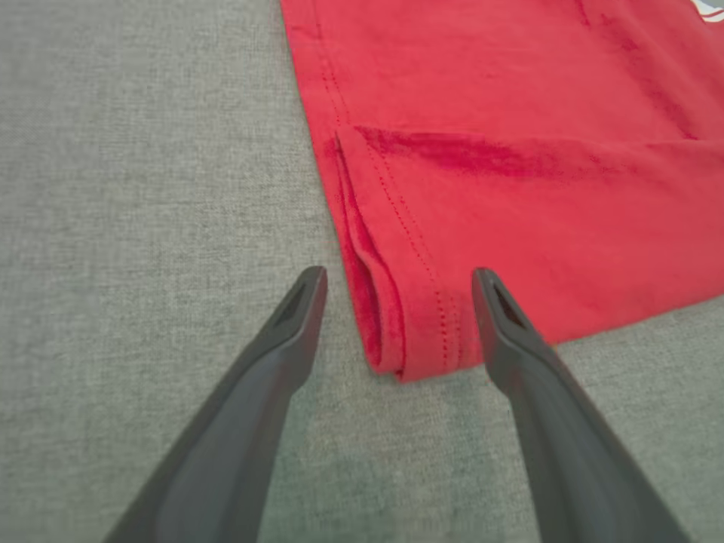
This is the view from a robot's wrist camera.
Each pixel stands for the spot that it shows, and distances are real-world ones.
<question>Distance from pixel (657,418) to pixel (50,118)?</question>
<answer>25.3 cm</answer>
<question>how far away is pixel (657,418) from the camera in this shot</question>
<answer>12.7 cm</answer>
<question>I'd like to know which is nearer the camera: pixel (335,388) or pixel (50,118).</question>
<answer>pixel (335,388)</answer>
